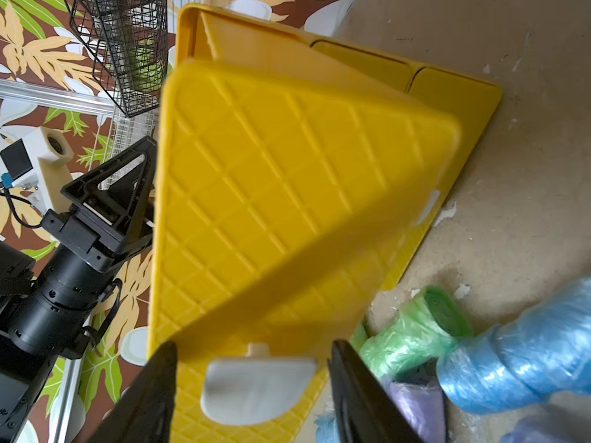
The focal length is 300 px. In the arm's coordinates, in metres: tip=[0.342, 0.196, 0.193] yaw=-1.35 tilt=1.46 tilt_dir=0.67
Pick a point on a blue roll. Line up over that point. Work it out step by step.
Blue roll: pixel (565, 337)
Where the gripper would land: (253, 358)
Gap right in the picture ≈ -0.005 m, after correcting for the viewing angle (in raw pixels, the point is right of the landing spot)
Gap up in the picture ≈ 0.017 m
Picture right, in the arm's axes = (cos(yaw), sin(yaw)) = (cos(-1.35), sin(-1.35)) = (0.219, -0.976)
Picture up, in the arm's axes = (-sin(yaw), cos(yaw)) = (0.976, 0.219)
Move = gap right · picture right + gap up · picture up = -0.005 · (0.219, -0.976) + 0.017 · (0.976, 0.219) = (0.015, 0.009) m
Target = tip + move = (0.342, 0.196) + (0.015, 0.009) = (0.357, 0.205) m
Length of the move = √(0.015² + 0.009²) = 0.017 m
Lined up before the move (within 0.02 m)? 0.017 < 0.02, so yes
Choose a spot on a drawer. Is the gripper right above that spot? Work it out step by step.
Drawer: pixel (289, 179)
Where the gripper would land: (253, 358)
Gap right in the picture ≈ 0.051 m
Gap up in the picture ≈ 0.027 m
Picture right, in the arm's axes = (cos(yaw), sin(yaw)) = (cos(-1.35), sin(-1.35)) = (0.219, -0.976)
Picture up, in the arm's axes = (-sin(yaw), cos(yaw)) = (0.976, 0.219)
Move = gap right · picture right + gap up · picture up = 0.051 · (0.219, -0.976) + 0.027 · (0.976, 0.219) = (0.038, -0.044) m
Target = tip + move = (0.342, 0.196) + (0.038, -0.044) = (0.380, 0.152) m
Length of the move = √(0.038² + (-0.044)²) = 0.058 m
Lined up (within 0.02 m)? 0.058 ≥ 0.02, so no
